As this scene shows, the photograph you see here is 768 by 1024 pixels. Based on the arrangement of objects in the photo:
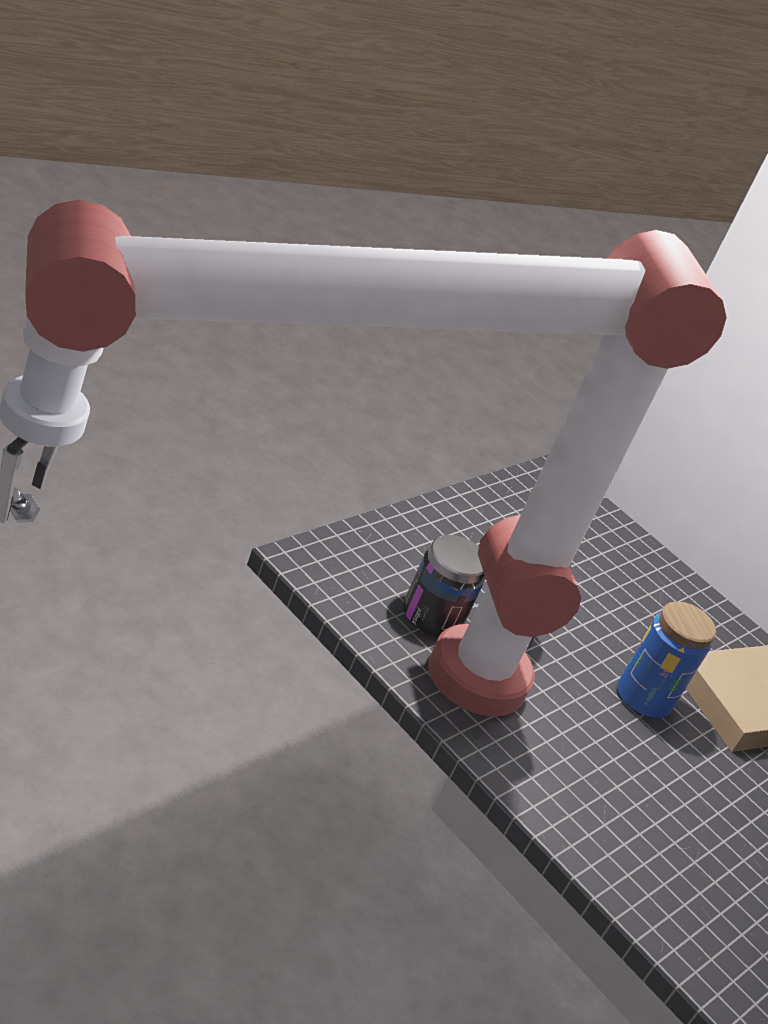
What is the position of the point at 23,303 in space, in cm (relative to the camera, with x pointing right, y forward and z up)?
(-94.2, 367.1, 54.5)

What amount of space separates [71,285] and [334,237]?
3.477 metres

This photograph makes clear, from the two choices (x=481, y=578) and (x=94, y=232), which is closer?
(x=94, y=232)

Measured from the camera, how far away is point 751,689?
66.86 inches

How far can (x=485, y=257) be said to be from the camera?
4.102 feet

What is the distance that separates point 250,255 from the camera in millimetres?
1194

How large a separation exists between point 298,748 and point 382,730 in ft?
0.655

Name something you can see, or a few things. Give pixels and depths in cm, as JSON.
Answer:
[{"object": "jar", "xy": [666, 659], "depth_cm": 159.4}]

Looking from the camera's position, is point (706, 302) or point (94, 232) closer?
point (94, 232)

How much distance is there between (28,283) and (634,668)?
0.844 m

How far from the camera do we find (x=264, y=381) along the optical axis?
374.5 cm

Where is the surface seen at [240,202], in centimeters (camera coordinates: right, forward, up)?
(-46.2, 452.8, 99.7)

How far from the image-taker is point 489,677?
1.556m

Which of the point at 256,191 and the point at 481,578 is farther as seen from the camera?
the point at 256,191

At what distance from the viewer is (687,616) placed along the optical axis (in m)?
1.604

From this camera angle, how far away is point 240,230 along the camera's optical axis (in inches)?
172.30

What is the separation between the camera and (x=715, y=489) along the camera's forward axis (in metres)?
2.113

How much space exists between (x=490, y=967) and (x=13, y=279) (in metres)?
2.236
